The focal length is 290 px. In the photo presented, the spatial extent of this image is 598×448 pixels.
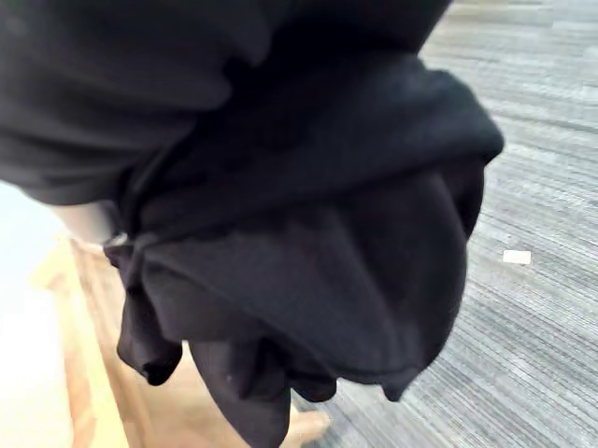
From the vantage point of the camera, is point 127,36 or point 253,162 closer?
point 127,36

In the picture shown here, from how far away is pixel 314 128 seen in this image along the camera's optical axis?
70 millimetres

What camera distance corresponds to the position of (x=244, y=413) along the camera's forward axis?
9.5 centimetres

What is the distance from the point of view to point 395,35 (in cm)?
6.9

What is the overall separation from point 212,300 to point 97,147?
0.04 meters

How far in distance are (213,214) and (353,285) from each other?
3.9 cm

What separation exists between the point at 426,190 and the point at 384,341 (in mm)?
39

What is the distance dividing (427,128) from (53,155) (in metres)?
0.09

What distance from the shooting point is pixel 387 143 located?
68 mm

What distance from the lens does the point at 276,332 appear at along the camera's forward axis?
0.08 metres

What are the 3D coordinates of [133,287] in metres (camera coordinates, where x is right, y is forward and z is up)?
(-0.053, 0.097, -0.016)

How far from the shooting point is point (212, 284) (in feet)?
0.24

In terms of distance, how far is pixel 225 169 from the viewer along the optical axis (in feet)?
0.24

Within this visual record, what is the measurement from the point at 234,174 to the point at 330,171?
0.02m

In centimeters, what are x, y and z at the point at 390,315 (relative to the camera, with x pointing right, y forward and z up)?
(2.5, 7.5, -1.9)

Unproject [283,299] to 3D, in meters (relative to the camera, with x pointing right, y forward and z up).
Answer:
(-0.002, 0.072, -0.015)

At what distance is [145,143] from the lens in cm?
6.6

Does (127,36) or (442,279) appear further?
(442,279)

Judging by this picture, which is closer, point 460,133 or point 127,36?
point 127,36

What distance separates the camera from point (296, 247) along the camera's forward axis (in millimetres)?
71
